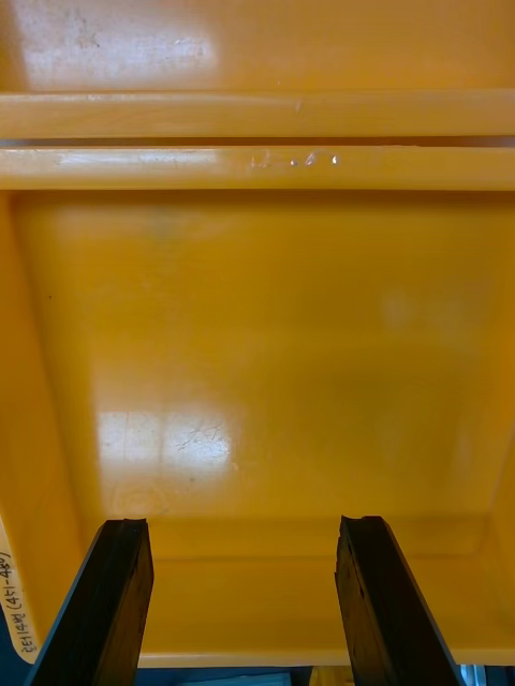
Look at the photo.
sensor-to-pixel (311,434) distance	11 inches
lens-to-pixel (407,258) distance	9 inches
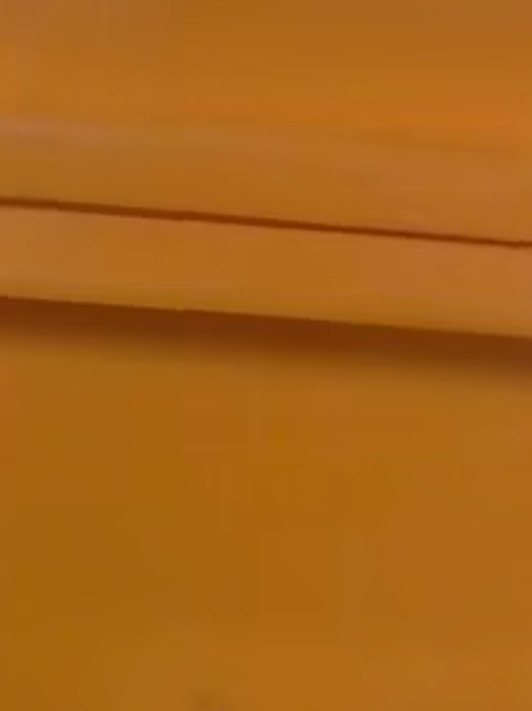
sensor-to-pixel (431,93) distance	9 inches
lens-to-pixel (483,135) distance	9 inches
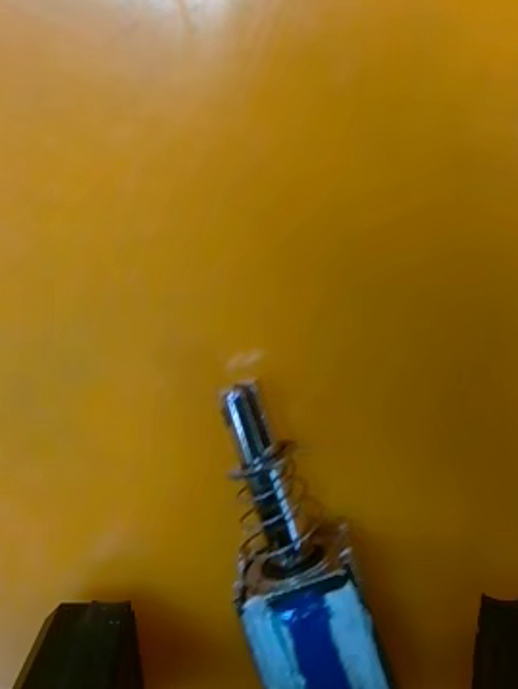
sensor-to-pixel (318,503) distance	4 inches
lens-to-pixel (341,455) distance	4 inches
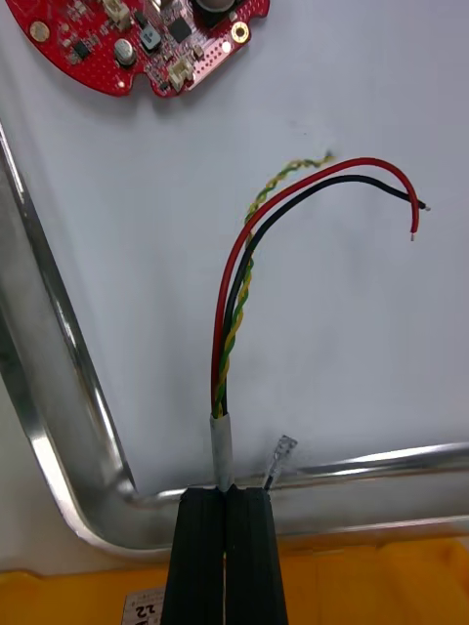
sensor-to-pixel (382,179) distance	6 inches
lens-to-pixel (102,540) distance	7 inches
